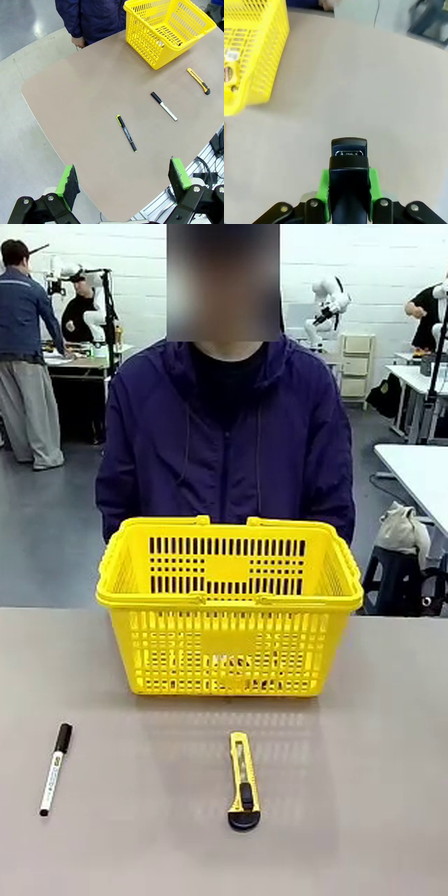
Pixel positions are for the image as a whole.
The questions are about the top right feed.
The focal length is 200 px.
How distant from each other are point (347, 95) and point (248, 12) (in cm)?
31.3

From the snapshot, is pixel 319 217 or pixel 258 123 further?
pixel 258 123

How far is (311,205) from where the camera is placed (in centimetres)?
9.7

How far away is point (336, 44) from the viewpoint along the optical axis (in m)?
0.445

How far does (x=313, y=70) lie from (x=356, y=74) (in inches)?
3.84

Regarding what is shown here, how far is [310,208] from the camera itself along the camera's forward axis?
0.096 meters

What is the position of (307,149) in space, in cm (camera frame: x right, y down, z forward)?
(-6.4, 8.2, 43.7)

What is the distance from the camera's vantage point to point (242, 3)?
1.186ft

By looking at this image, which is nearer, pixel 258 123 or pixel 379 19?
pixel 258 123

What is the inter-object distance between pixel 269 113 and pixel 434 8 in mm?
1094

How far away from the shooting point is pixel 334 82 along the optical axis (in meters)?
0.441

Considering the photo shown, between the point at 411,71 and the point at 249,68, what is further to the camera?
the point at 411,71

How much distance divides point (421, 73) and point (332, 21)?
250 mm

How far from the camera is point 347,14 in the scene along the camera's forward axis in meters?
1.400

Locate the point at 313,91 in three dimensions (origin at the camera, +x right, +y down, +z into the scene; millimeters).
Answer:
(-50, -46, 442)

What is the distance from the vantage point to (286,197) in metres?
0.433

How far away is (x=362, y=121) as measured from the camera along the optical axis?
1.429 feet

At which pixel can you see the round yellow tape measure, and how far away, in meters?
(228, 73), 0.423 meters
